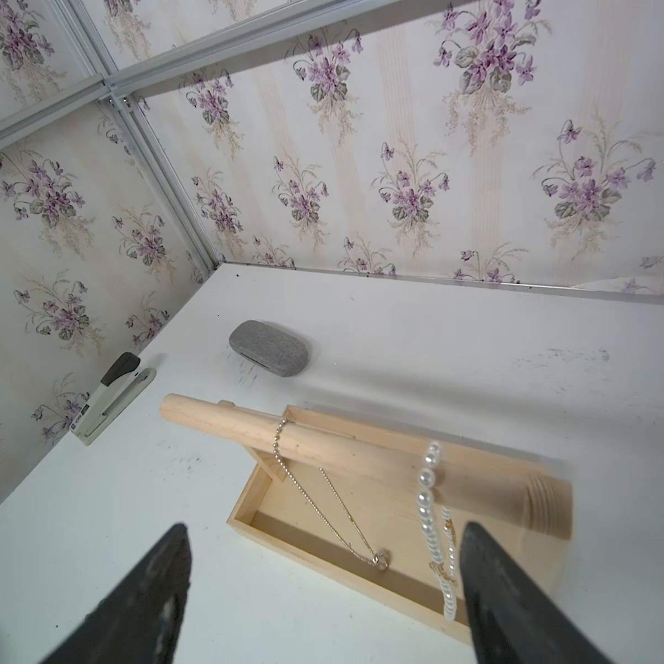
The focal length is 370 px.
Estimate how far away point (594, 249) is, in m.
0.518
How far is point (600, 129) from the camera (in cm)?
43.4
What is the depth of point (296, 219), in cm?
74.3
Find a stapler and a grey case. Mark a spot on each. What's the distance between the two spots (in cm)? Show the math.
Stapler: pixel (123, 381), depth ~ 64.8 cm
Grey case: pixel (260, 342), depth ~ 60.7 cm
Difference across the image ~ 25.3 cm
Depth difference = 64.8 - 60.7 = 4.1 cm
Straight-line distance = sqrt(difference across the image**2 + depth difference**2) = sqrt(25.3**2 + 4.1**2) = 25.6 cm
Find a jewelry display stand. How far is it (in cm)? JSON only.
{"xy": [503, 492], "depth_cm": 15.4}
